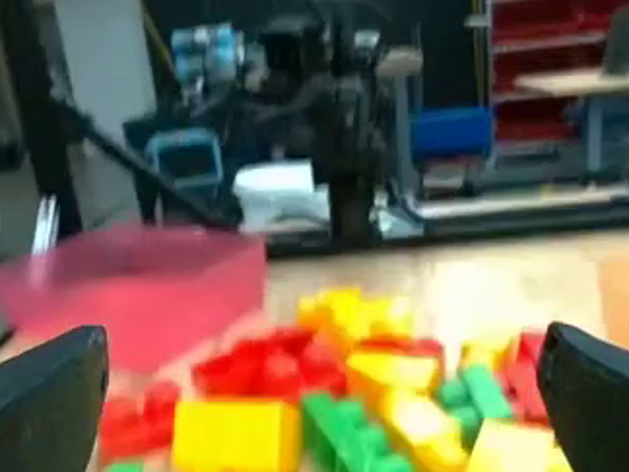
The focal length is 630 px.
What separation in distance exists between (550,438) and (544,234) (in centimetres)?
46.3

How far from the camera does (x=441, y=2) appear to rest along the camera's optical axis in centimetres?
376.6

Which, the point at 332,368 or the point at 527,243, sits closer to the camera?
the point at 332,368

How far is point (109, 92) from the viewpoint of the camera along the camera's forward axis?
4009 millimetres

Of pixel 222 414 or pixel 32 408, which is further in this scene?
pixel 222 414

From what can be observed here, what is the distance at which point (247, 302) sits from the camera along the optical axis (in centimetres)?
63.1

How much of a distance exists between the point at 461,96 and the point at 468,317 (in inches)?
139.35

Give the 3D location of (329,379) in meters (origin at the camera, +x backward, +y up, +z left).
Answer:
(-0.453, -0.103, -0.010)

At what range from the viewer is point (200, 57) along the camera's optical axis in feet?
9.827

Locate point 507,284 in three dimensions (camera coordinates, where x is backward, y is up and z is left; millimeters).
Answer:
(-643, -49, -192)

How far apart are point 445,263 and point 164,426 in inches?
15.87

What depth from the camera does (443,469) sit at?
0.352 metres

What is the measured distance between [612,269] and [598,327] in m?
0.089

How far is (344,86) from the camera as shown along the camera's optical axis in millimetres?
659

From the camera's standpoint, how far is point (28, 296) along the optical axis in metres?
0.679

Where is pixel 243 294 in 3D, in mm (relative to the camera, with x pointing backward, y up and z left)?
(-624, -58, 72)

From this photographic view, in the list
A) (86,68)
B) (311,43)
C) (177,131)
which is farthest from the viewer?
(86,68)

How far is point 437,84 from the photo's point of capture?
3.900m

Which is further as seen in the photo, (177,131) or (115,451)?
(177,131)

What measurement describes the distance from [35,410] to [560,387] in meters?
0.079

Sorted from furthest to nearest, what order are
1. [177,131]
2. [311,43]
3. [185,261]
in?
1. [177,131]
2. [185,261]
3. [311,43]

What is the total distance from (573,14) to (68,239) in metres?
3.766

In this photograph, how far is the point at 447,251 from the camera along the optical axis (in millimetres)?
758
